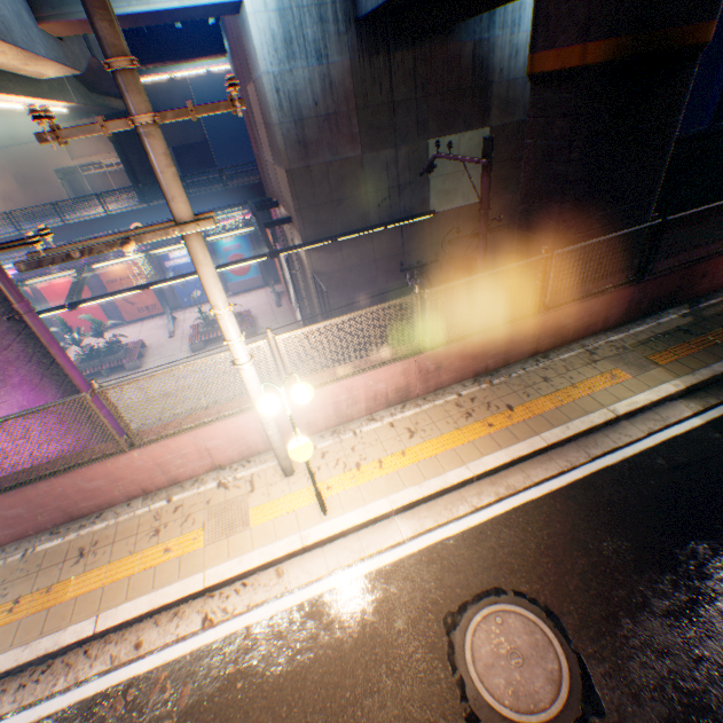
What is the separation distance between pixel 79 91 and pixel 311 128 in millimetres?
12094

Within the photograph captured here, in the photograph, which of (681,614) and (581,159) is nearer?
(681,614)

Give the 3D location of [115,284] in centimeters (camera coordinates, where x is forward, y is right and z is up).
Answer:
(2491, -1678, 523)

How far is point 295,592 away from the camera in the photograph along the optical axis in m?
4.87

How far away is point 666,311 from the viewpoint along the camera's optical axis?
8.37m

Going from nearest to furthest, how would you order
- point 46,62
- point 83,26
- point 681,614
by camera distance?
point 681,614 → point 46,62 → point 83,26

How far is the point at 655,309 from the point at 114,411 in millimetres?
10840

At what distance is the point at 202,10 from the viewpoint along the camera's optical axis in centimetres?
1180

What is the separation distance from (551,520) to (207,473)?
5.52 m

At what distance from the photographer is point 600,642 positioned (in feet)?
13.2

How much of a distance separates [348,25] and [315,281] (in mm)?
9154

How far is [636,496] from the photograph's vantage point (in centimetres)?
527

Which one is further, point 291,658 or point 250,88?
point 250,88

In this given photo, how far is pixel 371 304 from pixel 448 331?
12466mm

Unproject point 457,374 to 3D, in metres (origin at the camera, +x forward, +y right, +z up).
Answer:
(7.25, 1.90, -0.25)

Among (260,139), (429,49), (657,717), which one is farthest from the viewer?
(260,139)

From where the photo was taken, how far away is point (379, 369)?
6536mm

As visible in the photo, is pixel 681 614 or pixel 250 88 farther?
pixel 250 88

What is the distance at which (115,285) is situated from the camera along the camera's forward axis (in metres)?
24.9

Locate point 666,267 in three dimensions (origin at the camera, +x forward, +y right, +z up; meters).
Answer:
(7.66, 6.34, 1.95)

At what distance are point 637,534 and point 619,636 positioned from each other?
1.37 metres

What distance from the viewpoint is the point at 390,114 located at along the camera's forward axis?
14543mm

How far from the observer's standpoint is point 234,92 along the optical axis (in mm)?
3410
